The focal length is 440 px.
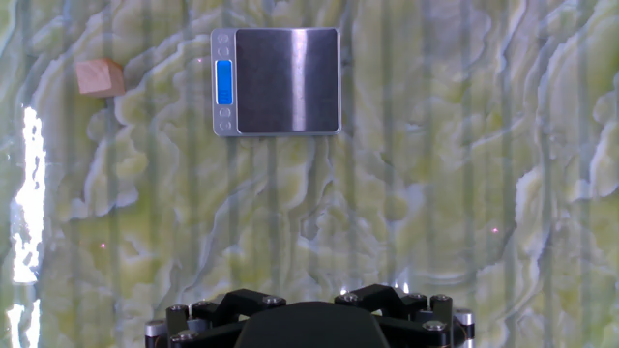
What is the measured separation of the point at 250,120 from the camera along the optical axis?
432 millimetres

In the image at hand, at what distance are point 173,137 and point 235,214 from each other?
10.0 centimetres

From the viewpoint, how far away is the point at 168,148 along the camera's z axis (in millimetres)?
444

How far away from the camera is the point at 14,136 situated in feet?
1.450

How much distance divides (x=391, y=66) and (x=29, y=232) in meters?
0.404

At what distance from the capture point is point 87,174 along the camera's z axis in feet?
1.454

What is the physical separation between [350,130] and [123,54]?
242mm

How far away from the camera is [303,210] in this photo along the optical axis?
448 mm

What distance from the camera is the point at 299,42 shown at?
0.430 meters

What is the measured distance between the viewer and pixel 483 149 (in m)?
0.450

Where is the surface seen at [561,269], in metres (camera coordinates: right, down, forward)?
(0.257, 0.092, 0.454)

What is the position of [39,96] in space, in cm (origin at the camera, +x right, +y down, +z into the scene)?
(-27.7, -8.5, 44.2)

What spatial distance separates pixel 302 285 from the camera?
0.450 m

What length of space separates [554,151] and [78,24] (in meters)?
0.500

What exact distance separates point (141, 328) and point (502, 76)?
0.449 meters

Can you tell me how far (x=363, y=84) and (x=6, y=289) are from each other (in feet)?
1.380

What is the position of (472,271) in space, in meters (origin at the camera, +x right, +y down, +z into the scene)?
(0.164, 0.094, 0.453)

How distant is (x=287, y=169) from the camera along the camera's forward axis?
447mm
